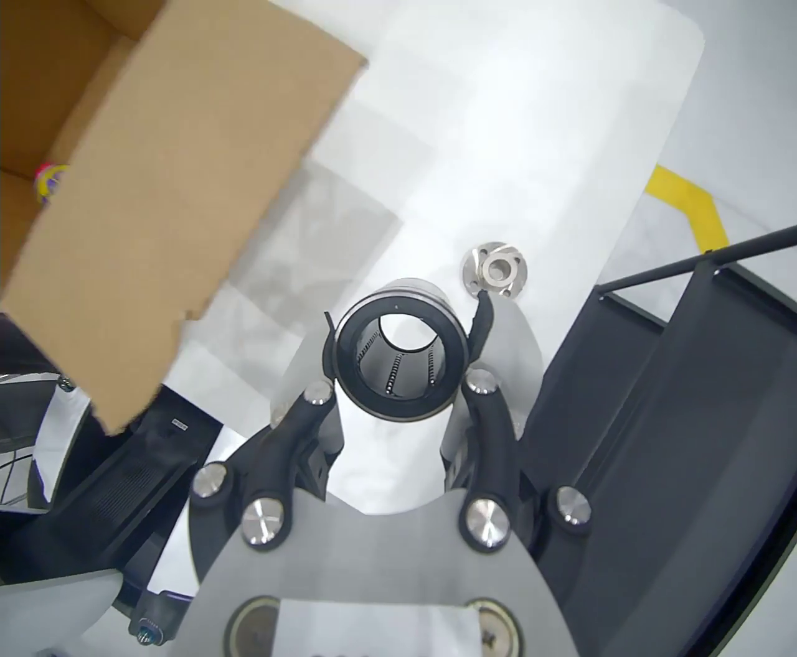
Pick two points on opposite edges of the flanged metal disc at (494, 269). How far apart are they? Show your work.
True size ≈ 5.7 cm
Edge pixels: (462, 267), (528, 272)
Size in pixels = √((528 - 462)² + (272 - 267)²) = 66 px
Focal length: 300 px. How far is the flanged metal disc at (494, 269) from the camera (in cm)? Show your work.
Distance from the camera = focal length · true size / size in pixels = 300 · 5.7 / 66 = 25.9 cm
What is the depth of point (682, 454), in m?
0.44
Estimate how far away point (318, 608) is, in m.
0.05
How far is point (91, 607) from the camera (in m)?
0.46
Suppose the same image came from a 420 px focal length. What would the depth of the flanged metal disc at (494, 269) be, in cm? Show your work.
Distance from the camera = focal length · true size / size in pixels = 420 · 5.7 / 66 = 36.3 cm
